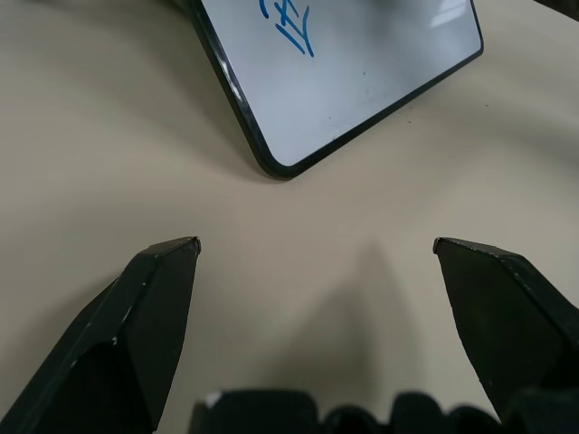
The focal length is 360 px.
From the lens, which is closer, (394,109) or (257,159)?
(257,159)

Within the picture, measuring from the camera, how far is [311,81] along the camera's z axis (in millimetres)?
161

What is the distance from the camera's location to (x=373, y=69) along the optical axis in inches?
7.63

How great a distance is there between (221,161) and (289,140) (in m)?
0.03

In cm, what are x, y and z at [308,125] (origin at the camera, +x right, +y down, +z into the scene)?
(0.8, -4.1, 15.7)

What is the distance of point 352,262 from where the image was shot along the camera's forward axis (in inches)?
5.39

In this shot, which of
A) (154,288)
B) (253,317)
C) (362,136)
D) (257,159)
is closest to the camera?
(154,288)

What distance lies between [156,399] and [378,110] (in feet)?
0.57

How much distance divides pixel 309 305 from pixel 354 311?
16mm

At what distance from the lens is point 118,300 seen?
0.06 meters

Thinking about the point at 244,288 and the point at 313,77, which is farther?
the point at 313,77

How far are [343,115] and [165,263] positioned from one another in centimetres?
12.7

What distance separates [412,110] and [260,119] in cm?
12.8

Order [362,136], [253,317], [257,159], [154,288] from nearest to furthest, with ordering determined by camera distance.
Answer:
[154,288] < [253,317] < [257,159] < [362,136]

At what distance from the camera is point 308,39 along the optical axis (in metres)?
0.16

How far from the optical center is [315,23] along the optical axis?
167 millimetres

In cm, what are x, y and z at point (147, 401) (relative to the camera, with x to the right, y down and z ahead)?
(-2.7, 3.4, 6.6)

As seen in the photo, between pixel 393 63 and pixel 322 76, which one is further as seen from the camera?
pixel 393 63

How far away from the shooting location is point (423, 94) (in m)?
0.25

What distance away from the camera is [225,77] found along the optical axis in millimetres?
132

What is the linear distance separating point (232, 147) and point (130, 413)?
0.359ft

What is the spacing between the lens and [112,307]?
6.3cm

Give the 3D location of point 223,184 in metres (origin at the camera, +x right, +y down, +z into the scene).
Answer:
(-0.026, -0.013, 0.140)
